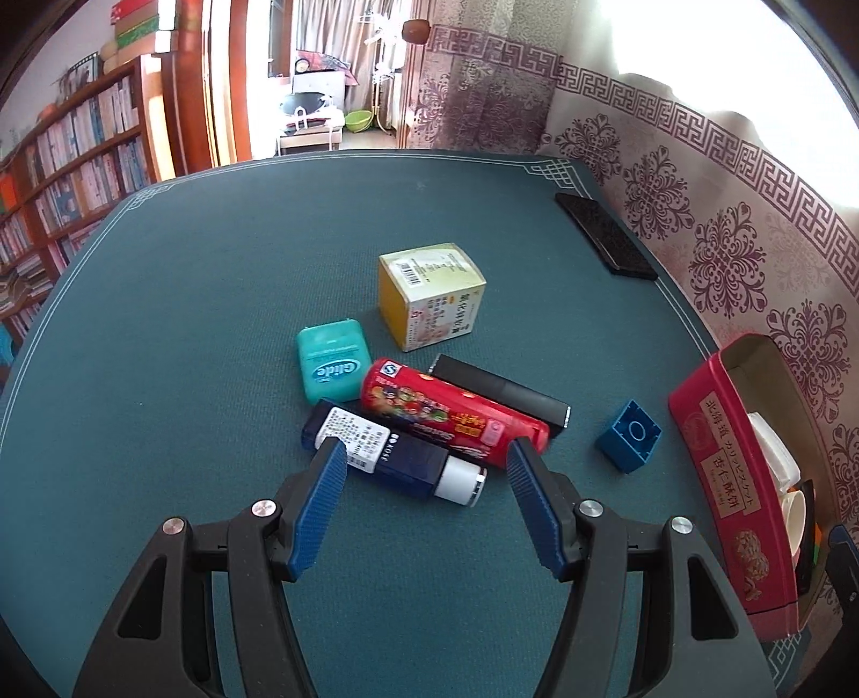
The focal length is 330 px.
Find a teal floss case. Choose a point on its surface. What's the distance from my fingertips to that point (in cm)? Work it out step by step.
Where the fingertips would meet: pixel (424, 444), depth ≈ 13.1 cm
Teal floss case: pixel (333, 358), depth ≈ 17.6 cm
Ahead = object depth − fingertip depth = 17.6 − 13.1 = 4.5 cm
Right of the fingertips ≈ -5.0 cm
Down from the fingertips ≈ -3.5 cm
Straight-line distance = √(ahead² + right² + down²) = √(4.5² + (-5.0)² + (-3.5)²) = 7.6 cm
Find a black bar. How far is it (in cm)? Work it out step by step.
Location: (499, 390)
Edges: (437, 357), (565, 424)
Size in pixels = √((565 − 437)² + (424 − 357)²) = 144 px
Real size ≈ 8.1 cm
Distance from the camera = focal length × real size ÷ size in pixels = 330 × 8.1 ÷ 144 = 18.6 cm
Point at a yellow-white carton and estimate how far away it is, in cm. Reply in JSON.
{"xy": [430, 295], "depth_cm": 17.4}
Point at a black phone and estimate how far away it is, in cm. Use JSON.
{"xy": [603, 234], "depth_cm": 32.8}
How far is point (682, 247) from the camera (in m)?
0.313
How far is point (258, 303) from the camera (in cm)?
21.7
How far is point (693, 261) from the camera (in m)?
0.294
